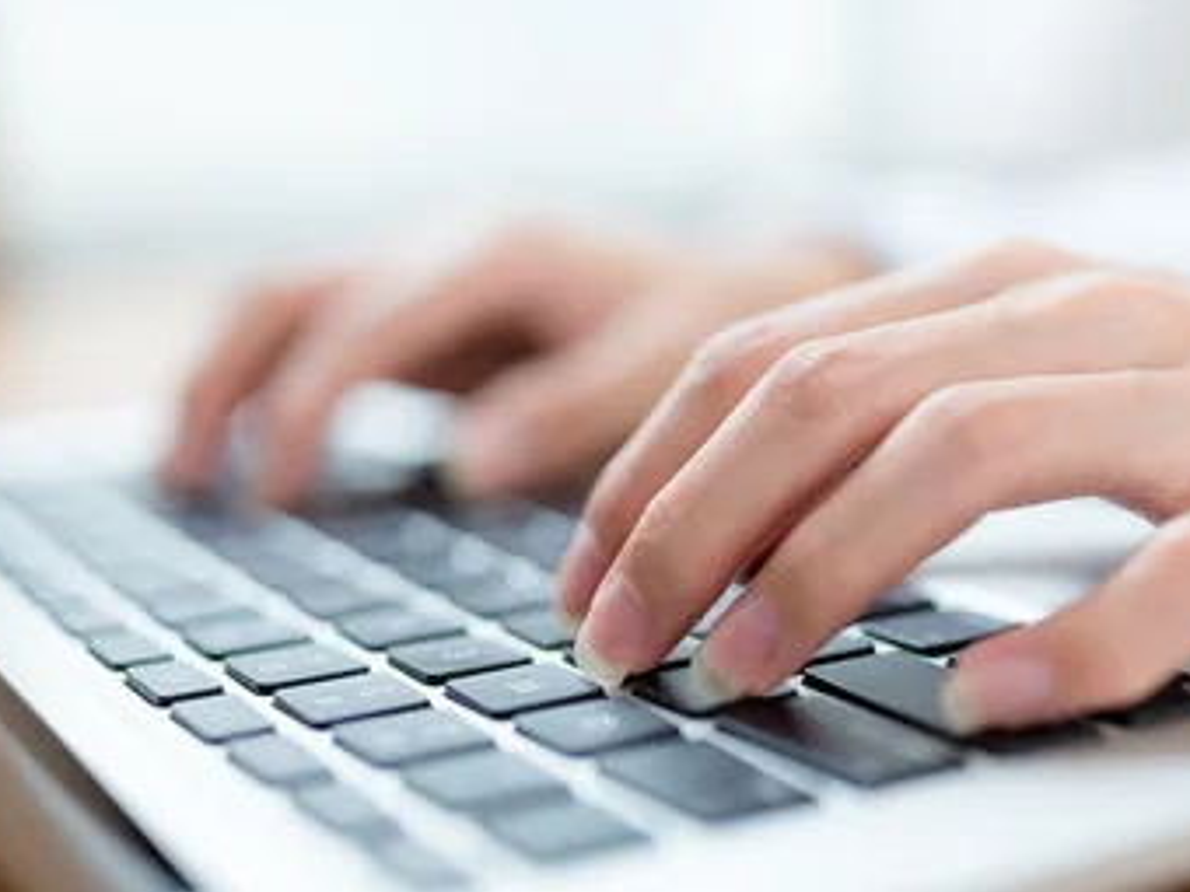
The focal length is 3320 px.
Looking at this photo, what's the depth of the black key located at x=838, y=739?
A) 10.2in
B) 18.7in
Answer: B
